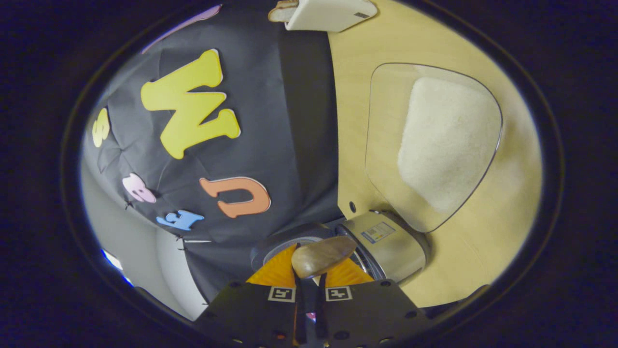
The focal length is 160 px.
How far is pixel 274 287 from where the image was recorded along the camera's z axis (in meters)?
0.07

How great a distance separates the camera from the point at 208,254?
798mm

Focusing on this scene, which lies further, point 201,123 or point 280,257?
point 201,123

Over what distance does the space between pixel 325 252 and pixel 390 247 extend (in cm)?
21.6

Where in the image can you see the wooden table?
[483,241]

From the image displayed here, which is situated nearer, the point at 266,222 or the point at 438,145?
the point at 438,145

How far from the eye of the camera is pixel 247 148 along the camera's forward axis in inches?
19.96

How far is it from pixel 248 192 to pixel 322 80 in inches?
22.52

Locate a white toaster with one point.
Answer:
(328, 9)

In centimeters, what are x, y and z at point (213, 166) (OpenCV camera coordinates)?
(-34.2, -9.4, 51.8)

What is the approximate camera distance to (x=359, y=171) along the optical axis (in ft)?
1.77

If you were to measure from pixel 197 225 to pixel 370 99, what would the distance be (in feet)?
3.39

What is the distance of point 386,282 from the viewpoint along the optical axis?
66 mm

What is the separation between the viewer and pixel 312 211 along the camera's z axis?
907 millimetres

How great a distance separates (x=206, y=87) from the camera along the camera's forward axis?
29.1cm

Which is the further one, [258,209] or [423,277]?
[258,209]

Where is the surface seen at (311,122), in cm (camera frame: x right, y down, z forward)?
(2.0, -25.9, 50.3)

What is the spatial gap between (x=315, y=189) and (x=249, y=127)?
0.46 meters

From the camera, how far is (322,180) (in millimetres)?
758
